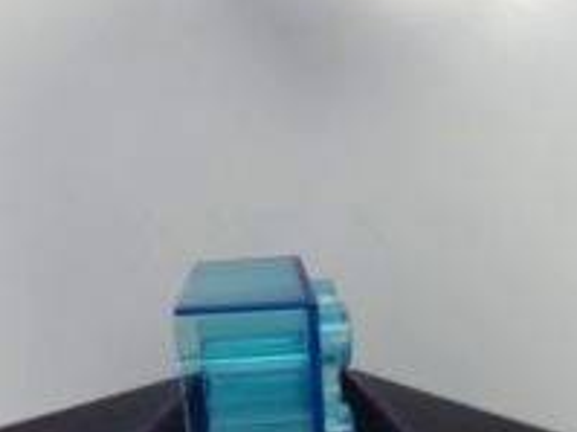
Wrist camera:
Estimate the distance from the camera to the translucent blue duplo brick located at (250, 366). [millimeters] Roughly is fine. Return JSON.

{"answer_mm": 100}

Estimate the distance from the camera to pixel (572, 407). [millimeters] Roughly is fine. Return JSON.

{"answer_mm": 203}

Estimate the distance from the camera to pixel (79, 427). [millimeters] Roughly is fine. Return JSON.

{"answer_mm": 71}

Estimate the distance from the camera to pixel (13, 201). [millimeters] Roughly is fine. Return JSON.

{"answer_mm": 206}

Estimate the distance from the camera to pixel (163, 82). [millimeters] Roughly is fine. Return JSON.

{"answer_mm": 213}

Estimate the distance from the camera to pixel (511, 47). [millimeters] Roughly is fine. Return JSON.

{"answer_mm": 219}

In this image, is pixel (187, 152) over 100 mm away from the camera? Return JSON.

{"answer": true}

